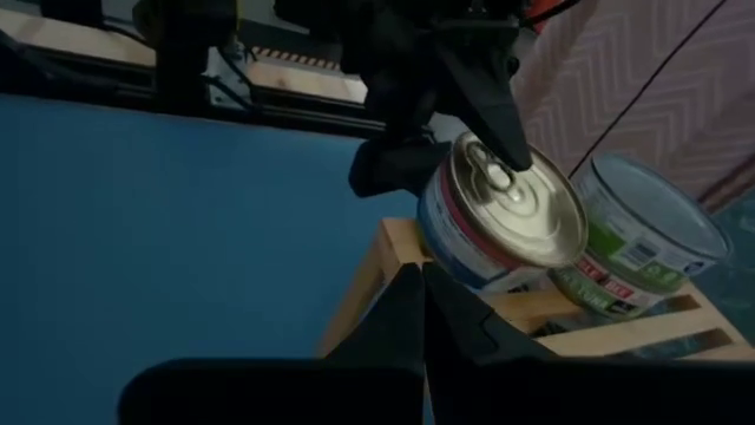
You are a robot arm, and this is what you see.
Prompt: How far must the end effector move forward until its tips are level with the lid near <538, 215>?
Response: Around 81 millimetres to go.

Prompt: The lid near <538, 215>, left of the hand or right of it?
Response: Right, as far as I can tell.

